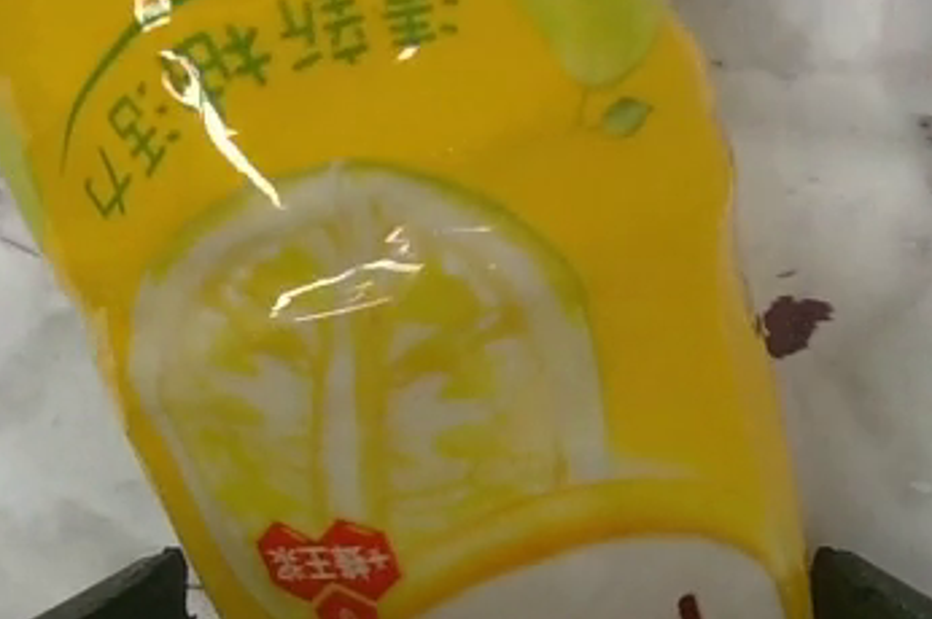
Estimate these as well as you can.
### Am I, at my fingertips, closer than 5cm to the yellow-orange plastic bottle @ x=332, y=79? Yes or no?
No.

